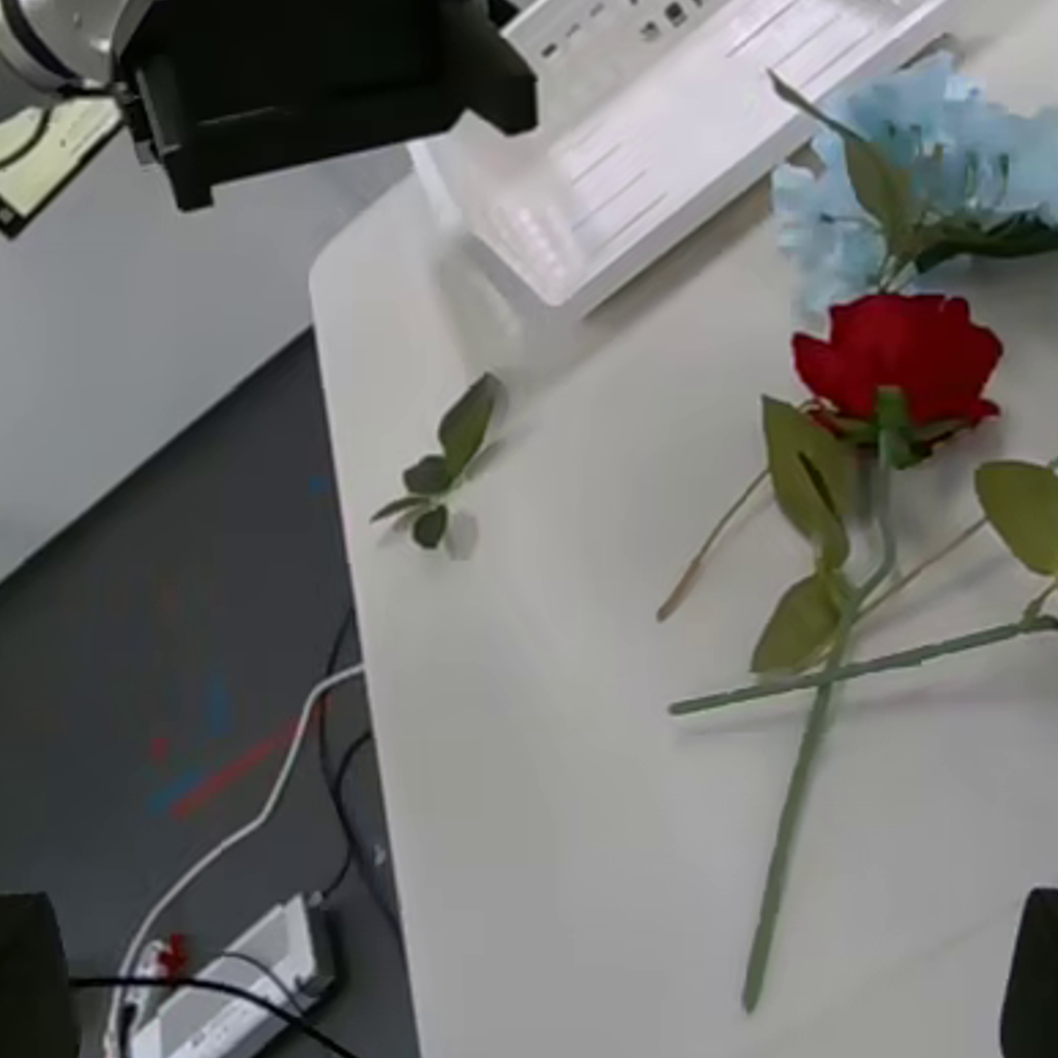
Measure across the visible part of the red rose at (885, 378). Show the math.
Real size: about 8.4 cm
Edges: (817, 417), (979, 325)
Size in pixels = sqrt((979 - 817)^2 + (417 - 325)^2) = 186 px
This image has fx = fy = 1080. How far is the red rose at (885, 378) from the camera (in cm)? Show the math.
Distance = focal length * real size / size in pixels = 1080 * 8.4 / 186 = 48.8 cm
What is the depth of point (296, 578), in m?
2.190
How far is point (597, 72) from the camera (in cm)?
90.3
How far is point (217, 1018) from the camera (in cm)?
149.6
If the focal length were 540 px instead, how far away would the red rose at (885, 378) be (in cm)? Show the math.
Distance = focal length * real size / size in pixels = 540 * 8.4 / 186 = 24.4 cm
